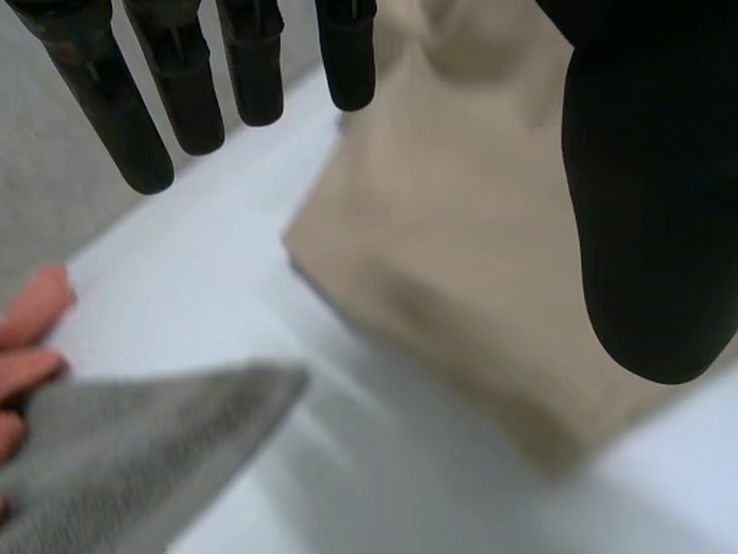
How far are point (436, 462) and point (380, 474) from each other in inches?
0.87

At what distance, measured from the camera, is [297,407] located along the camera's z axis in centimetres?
25.3

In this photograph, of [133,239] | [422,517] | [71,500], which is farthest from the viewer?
[133,239]

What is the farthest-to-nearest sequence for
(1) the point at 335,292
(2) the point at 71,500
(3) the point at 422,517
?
1. (1) the point at 335,292
2. (2) the point at 71,500
3. (3) the point at 422,517

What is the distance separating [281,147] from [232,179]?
5.8cm

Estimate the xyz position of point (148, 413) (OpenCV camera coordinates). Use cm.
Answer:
(-11.2, 7.0, 28.2)

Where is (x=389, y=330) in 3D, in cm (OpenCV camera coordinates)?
(0.9, 2.5, 26.8)

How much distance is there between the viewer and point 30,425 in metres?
0.318

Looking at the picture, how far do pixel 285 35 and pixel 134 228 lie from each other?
31.7 cm

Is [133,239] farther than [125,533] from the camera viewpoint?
Yes

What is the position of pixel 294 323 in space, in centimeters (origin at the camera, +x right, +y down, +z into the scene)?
(-4.1, 2.5, 30.6)

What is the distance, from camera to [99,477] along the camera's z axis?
24.3cm

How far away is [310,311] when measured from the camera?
12.11 inches

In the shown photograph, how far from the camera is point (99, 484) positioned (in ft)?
0.787

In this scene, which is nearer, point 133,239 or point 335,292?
point 335,292

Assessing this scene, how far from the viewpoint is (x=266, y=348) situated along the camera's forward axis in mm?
300

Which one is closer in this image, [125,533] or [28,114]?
[125,533]

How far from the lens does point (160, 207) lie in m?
0.623

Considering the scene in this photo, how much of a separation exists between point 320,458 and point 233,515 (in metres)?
0.041

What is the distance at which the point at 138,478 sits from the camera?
242 mm

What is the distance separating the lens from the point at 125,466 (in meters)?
0.245

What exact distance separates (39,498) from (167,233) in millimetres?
326
